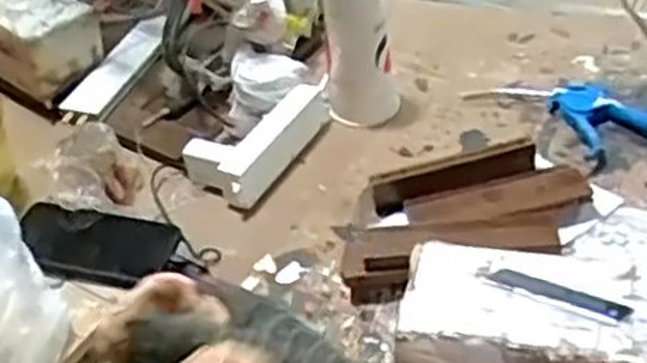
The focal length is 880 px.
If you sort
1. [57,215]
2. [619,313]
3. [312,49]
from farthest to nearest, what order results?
[312,49] > [57,215] > [619,313]

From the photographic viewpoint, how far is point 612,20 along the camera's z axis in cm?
116.8

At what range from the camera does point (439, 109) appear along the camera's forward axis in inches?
41.56

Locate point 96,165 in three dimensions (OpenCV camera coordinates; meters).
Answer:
(-0.244, -0.017, 0.932)

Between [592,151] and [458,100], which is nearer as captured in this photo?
[592,151]

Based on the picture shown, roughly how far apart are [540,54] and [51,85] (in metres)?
0.63

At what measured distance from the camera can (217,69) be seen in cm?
112.3

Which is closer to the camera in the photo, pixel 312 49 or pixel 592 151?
pixel 592 151

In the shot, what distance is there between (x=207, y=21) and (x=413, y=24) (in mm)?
280

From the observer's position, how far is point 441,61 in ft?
3.68

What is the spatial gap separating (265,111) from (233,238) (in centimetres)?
18.6

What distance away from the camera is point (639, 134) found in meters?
0.95

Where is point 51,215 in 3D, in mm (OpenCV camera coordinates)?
(-284, 36, 906)

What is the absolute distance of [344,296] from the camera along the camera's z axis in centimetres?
82.7

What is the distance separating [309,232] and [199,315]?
18.39 inches

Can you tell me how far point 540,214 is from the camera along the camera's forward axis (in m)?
0.85

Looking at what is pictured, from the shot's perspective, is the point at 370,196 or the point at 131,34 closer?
the point at 370,196

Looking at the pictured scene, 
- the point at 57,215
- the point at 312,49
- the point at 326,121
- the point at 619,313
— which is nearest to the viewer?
the point at 619,313

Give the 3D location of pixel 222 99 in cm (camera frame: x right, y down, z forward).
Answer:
(-12.7, -10.3, 109.4)

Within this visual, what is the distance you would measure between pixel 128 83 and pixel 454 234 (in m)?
0.53

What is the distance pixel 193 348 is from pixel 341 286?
41.7 centimetres

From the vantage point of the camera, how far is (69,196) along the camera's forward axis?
88.5 centimetres

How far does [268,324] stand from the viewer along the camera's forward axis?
0.45 meters
